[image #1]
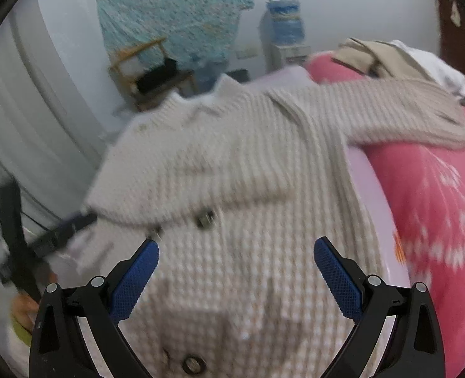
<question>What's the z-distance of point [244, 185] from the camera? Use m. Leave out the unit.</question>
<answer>0.206</answer>
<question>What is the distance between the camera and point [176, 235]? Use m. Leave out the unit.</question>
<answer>0.200</answer>
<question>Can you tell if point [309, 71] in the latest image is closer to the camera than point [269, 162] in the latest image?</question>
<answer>Nope</answer>
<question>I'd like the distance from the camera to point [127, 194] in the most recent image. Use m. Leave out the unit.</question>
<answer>0.257</answer>
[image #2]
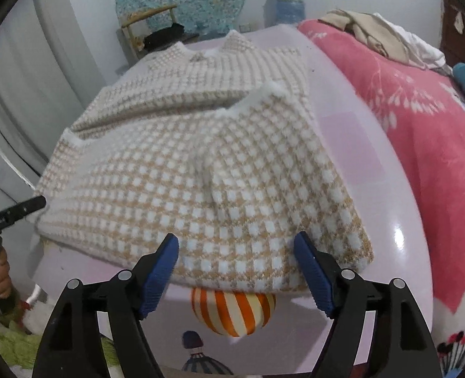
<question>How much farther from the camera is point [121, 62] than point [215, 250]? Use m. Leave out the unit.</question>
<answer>1.188</answer>
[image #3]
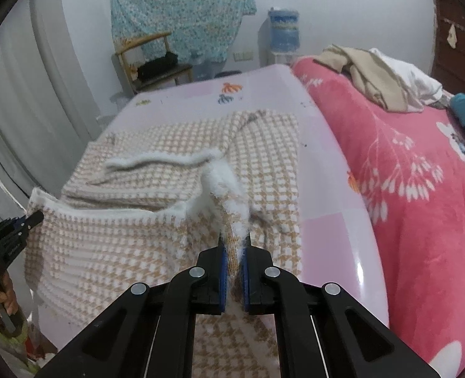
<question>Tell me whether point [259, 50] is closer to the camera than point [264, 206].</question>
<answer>Nope</answer>
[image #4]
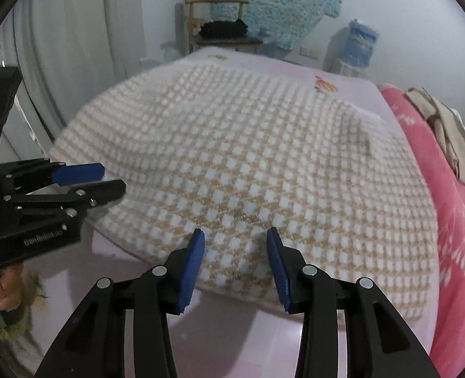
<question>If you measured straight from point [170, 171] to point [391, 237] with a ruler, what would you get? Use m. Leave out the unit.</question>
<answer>0.210</answer>
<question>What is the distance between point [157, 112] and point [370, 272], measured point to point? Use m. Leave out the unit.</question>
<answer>0.275</answer>
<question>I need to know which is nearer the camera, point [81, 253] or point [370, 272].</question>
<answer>point [370, 272]</answer>
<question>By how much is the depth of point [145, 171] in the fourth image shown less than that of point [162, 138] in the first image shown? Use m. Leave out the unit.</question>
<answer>0.176</answer>
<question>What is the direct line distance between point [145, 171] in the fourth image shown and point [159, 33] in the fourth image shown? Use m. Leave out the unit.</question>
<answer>1.642</answer>
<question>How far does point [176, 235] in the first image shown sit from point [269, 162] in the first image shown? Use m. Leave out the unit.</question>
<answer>0.131</answer>
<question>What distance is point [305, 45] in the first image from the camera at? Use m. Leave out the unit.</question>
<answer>1.095</answer>
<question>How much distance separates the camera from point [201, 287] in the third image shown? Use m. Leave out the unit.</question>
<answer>0.073</answer>
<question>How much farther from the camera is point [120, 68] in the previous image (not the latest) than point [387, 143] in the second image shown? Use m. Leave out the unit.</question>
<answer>1.188</answer>
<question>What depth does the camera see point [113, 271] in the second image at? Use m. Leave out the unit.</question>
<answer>0.136</answer>
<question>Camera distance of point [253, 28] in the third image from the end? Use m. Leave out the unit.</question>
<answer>1.279</answer>
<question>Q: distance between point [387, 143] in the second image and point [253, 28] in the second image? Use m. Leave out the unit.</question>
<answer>1.785</answer>
